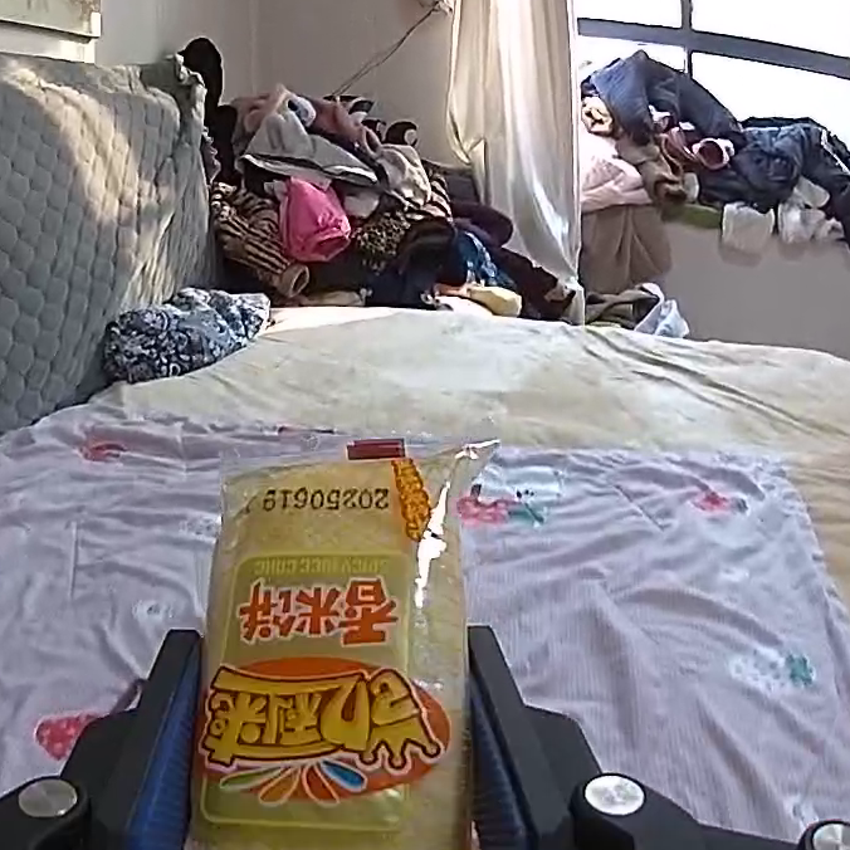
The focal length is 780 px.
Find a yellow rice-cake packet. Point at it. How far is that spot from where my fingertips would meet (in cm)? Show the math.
Where the fingertips would meet: pixel (340, 664), depth ~ 12.9 cm
Yellow rice-cake packet: pixel (330, 726), depth ~ 9.6 cm
Ahead = object depth - fingertip depth = 9.6 - 12.9 = -3.3 cm
Right of the fingertips ~ -0.2 cm
Down from the fingertips ~ -0.1 cm
Total distance = sqrt(ahead**2 + right**2 + down**2) = sqrt((-3.3)**2 + (-0.2)**2 + (-0.1)**2) = 3.3 cm
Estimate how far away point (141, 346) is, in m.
1.314
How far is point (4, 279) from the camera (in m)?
1.089
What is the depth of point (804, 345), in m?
2.450
